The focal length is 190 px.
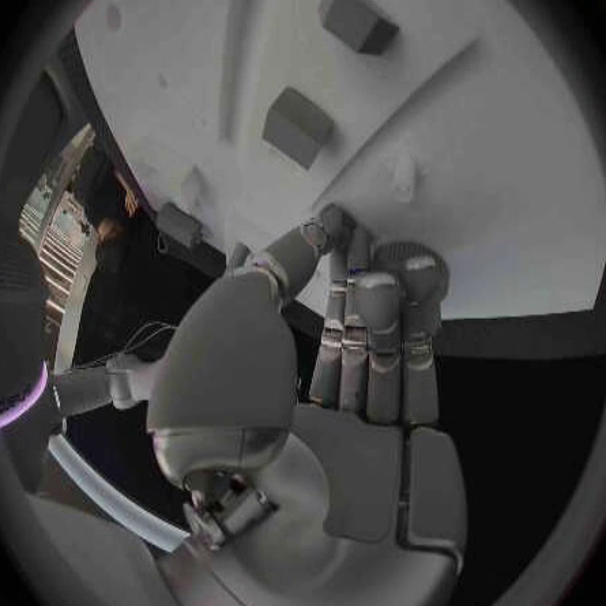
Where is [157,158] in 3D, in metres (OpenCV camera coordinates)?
(-0.138, -0.109, 0.123)

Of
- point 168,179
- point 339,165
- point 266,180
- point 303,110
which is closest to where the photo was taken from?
point 303,110

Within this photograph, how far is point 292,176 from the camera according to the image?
94 millimetres

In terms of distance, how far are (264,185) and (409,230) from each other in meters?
0.09

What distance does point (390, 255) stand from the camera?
0.11 m

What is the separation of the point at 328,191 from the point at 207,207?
0.14 meters

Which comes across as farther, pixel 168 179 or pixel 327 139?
pixel 168 179

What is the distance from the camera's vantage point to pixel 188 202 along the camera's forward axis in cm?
14.5

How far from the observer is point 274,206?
0.13 m

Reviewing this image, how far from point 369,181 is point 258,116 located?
0.06m

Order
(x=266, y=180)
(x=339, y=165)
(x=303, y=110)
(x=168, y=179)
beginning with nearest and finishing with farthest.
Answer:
(x=303, y=110) → (x=339, y=165) → (x=266, y=180) → (x=168, y=179)

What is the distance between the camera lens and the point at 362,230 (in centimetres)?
11.2

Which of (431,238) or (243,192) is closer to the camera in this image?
(431,238)

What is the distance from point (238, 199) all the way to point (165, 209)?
0.14 meters

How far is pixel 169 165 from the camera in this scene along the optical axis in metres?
0.13

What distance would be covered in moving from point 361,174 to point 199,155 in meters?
0.12

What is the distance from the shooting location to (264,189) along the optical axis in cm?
11.5

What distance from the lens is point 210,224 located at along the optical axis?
208mm

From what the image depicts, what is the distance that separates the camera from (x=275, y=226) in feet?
0.50

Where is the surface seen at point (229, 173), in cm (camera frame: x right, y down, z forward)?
(-5.4, -7.6, 11.8)

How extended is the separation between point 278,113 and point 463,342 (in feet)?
0.87

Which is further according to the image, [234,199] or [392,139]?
[234,199]

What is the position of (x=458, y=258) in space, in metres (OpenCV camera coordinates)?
(0.098, -0.022, 0.091)
